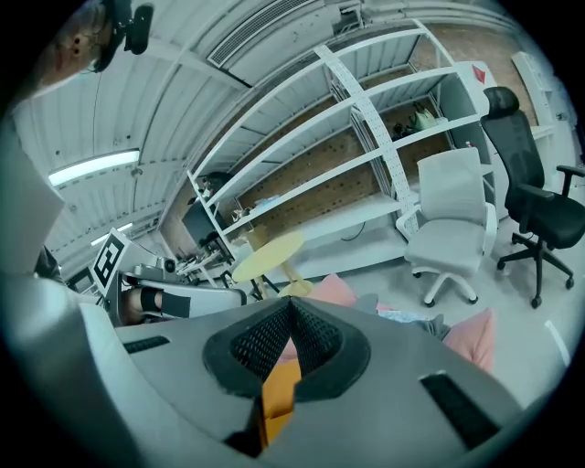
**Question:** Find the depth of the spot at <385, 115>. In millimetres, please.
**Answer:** 1085 millimetres.

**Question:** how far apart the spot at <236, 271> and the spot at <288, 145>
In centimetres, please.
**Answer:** 120.6 centimetres.

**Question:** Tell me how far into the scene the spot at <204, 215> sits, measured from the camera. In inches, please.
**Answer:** 84.8 inches.

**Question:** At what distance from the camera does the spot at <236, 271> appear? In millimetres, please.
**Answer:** 954 millimetres.

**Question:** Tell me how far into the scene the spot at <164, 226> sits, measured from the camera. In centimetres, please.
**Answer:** 409.0 centimetres.

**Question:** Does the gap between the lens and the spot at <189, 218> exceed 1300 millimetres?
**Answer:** Yes.

